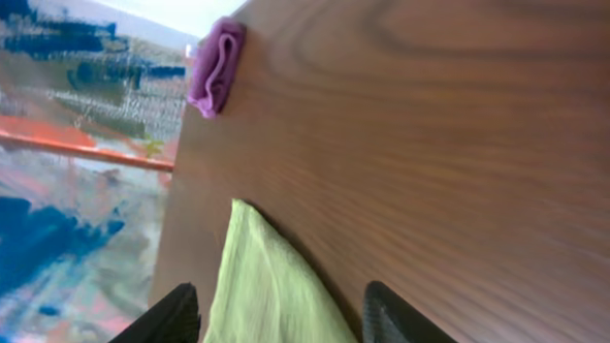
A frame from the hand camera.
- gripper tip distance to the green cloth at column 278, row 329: 0.194 metres
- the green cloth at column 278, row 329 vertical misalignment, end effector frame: 0.148 metres down
